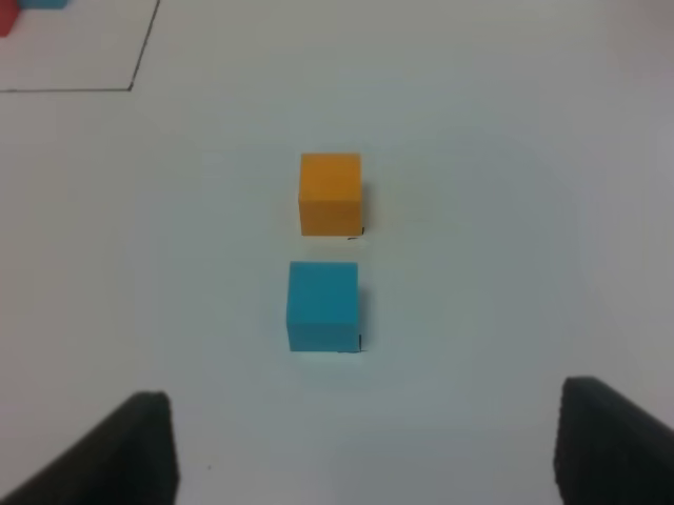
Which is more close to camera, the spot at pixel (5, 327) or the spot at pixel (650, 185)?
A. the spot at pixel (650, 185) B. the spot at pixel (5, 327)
B
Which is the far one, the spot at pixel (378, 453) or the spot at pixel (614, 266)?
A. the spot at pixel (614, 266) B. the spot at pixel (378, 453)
A
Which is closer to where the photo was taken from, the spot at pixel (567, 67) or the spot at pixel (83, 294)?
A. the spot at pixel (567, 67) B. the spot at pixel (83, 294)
B
